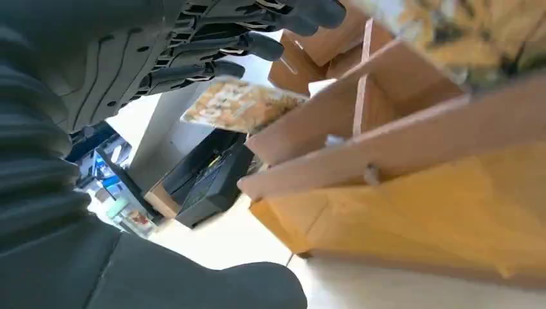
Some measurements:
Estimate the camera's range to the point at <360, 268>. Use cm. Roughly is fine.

Somewhere near 14 cm.

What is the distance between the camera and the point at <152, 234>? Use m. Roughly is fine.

Roughly 0.86 m.

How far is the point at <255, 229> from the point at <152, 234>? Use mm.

I'd say 692 mm.

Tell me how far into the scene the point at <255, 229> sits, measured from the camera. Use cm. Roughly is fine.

Looks like 29 cm.

